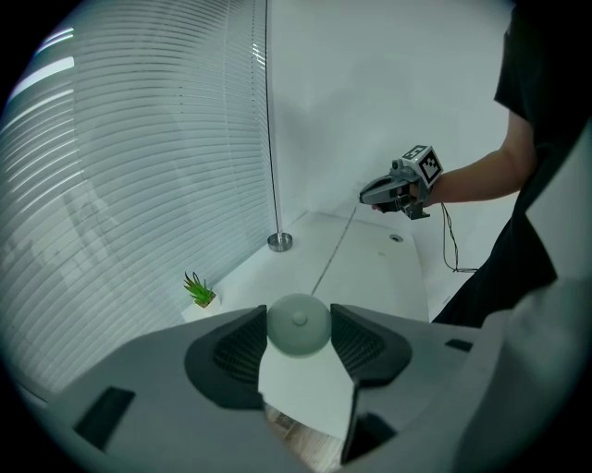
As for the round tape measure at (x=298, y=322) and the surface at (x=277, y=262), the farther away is the surface at (x=277, y=262).
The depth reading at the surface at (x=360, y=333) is 2.4 inches.
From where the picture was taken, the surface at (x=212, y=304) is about 11.6 inches away.
